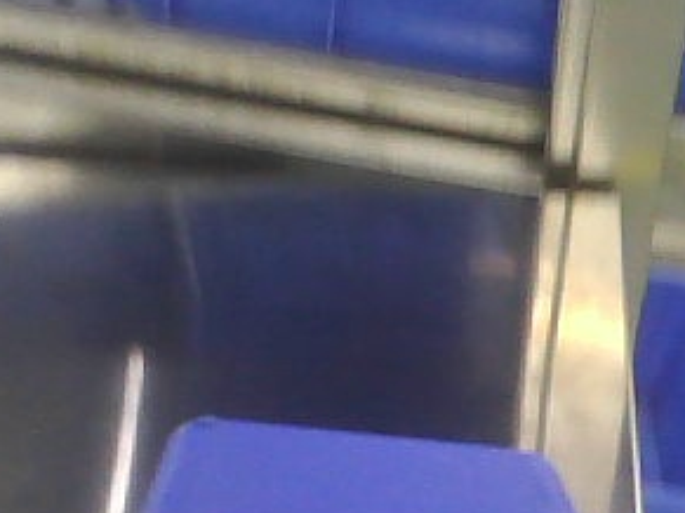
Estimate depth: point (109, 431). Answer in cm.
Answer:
49.7 cm
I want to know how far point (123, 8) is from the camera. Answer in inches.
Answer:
28.3 in
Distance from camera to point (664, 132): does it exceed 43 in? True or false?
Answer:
false
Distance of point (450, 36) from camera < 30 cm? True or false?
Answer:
false
